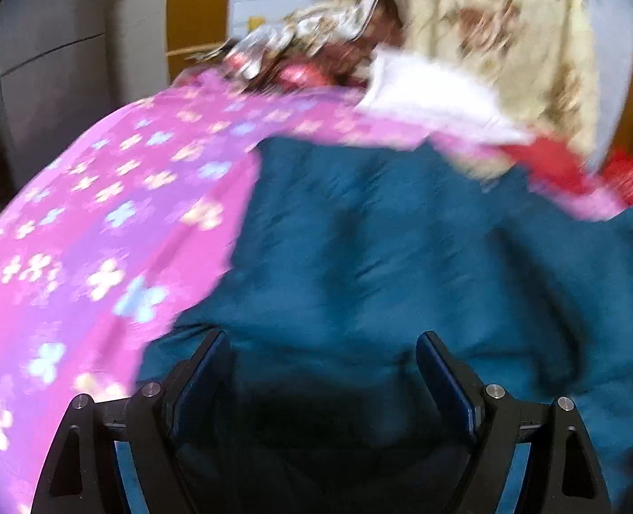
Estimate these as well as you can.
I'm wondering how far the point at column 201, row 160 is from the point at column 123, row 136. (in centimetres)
22.4 centimeters
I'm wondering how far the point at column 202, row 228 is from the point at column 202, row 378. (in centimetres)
16.6 centimeters
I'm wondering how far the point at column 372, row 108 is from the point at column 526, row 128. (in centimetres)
46.7 centimeters
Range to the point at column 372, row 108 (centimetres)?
51.9 centimeters
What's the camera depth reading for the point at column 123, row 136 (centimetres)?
36.4 centimeters
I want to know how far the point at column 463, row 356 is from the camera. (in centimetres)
11.6 centimeters
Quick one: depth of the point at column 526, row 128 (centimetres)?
54.2 centimeters
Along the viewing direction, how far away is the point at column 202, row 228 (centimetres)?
22.1 centimeters
